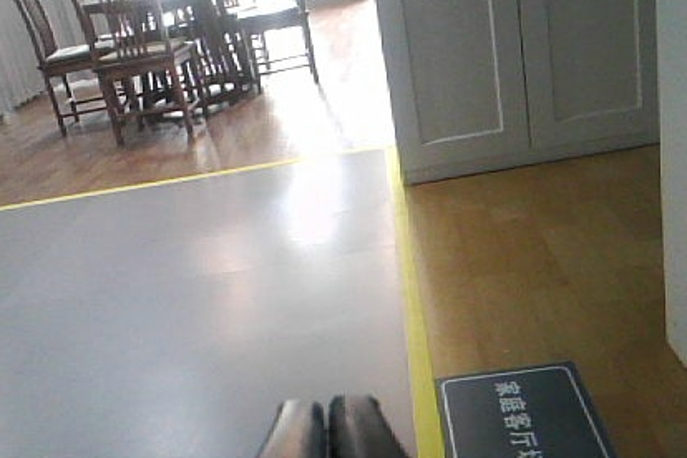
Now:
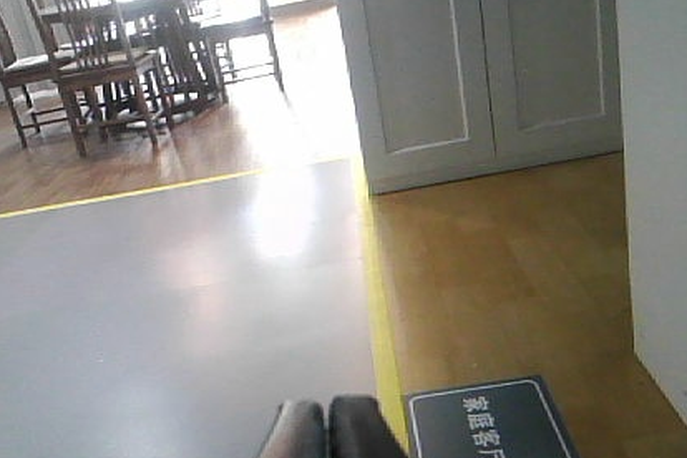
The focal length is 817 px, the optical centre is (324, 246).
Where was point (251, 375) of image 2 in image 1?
[286, 357]
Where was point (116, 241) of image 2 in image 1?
[155, 227]
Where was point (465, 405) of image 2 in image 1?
[497, 389]
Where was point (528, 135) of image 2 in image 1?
[563, 126]
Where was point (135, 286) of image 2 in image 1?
[173, 270]
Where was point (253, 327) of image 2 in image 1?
[288, 312]
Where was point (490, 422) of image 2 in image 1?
[521, 405]
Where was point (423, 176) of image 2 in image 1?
[458, 167]
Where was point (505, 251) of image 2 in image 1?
[538, 241]
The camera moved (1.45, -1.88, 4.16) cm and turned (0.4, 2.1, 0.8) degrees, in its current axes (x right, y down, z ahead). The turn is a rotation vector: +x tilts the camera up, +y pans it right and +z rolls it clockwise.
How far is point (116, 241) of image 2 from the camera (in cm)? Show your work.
In image 1: (155, 227)
Lens distortion: small
With the camera's turn undone = (155, 227) rotated by (-0.4, -2.1, -0.8) degrees = (123, 235)
Disparity in x = 123 − 116 = 7 px, too small to triangulate
Depth by eye ≈ 303.2 cm
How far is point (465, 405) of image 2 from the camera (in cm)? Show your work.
In image 1: (497, 389)
Lens distortion: small
With the camera's turn undone = (497, 389) rotated by (-0.4, -2.1, -0.8) degrees = (468, 392)
Disparity in y = 392 − 405 = -13 px
Pixels from centre = 392 − 246 = 146 px
Depth = (focal length × move down − pixels from centre × move ahead) / disparity = (817 × (-1.88) − 146 × 4.16) / (-13) = (-1535.96 − 607.36) / (-13) = -2143.32 / (-13) = 164.9 cm
